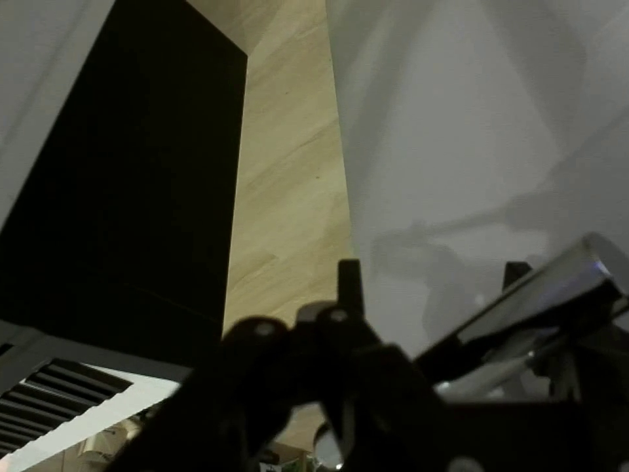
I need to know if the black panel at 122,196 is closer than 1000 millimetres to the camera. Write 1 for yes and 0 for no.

1

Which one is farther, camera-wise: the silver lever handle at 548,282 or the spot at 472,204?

The spot at 472,204.

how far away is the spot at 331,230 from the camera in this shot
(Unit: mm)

About 1642 millimetres.

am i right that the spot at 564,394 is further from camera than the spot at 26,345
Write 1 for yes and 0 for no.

0

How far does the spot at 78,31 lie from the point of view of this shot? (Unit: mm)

About 247 millimetres.

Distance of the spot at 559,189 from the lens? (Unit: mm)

About 195 millimetres.

